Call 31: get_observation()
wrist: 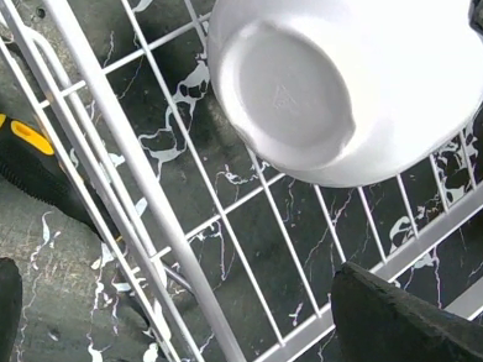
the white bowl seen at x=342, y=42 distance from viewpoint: 16.2 cm
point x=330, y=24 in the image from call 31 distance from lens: 16.2 cm
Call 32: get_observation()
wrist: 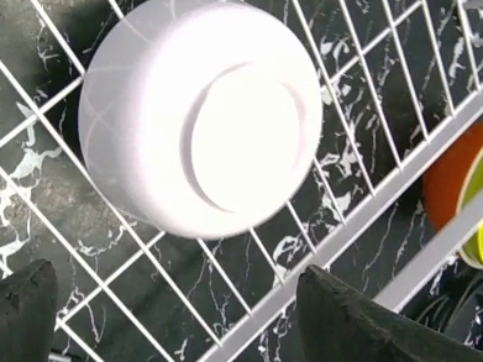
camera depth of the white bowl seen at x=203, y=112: 19.9 cm
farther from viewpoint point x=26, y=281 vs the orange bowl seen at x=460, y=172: the orange bowl seen at x=460, y=172
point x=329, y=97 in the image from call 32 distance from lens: 35.6 cm
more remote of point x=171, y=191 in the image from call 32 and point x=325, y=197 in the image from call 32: point x=325, y=197 in the image from call 32
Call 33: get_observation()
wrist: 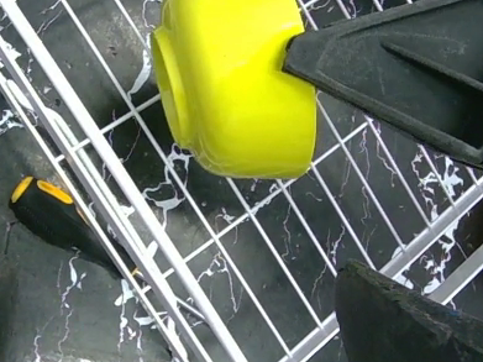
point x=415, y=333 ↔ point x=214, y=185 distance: 26.1 cm
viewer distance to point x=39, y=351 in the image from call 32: 12.5 cm
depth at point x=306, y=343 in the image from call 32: 13.6 cm
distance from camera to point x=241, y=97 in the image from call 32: 20.7 cm
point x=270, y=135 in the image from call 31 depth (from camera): 18.9 cm
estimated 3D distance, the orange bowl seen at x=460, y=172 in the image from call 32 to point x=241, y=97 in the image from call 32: 23.4 cm
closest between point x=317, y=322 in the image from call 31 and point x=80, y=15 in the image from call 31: point x=80, y=15 in the image from call 31
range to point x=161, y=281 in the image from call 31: 17.5 cm
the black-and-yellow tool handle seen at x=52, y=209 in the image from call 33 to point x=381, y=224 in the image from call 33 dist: 24.1 cm
